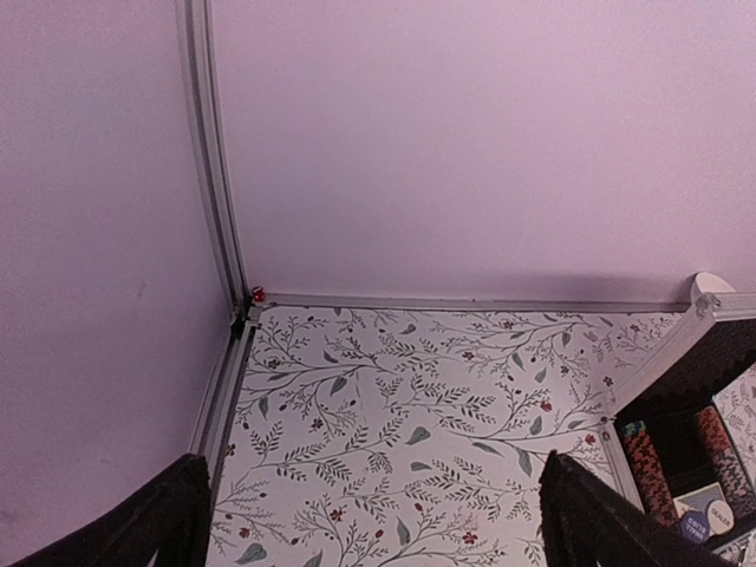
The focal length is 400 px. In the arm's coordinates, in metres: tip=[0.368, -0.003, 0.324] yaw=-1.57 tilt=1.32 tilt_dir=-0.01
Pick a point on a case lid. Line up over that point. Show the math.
Case lid: pixel (706, 349)
Going straight down, the gripper lands: below the image
Offset right in the image ≈ 0.365 m
Offset up in the image ≈ 0.166 m
Image right, in the arm's axes = (cos(yaw), sin(yaw)) = (cos(-1.57), sin(-1.57)) = (0.001, -1.000)
Image up, in the arm's axes = (-sin(yaw), cos(yaw)) = (1.000, 0.001)
Move = offset right × image right + offset up × image up = 0.365 × (0.001, -1.000) + 0.166 × (1.000, 0.001) = (0.166, -0.365) m
Target = tip + move = (0.368, -0.003) + (0.166, -0.365) = (0.534, -0.368) m
Length of the move = √(0.166² + (-0.365)²) = 0.401 m
Lined up before moving (within 0.02 m)? 0.401 ≥ 0.02, so no
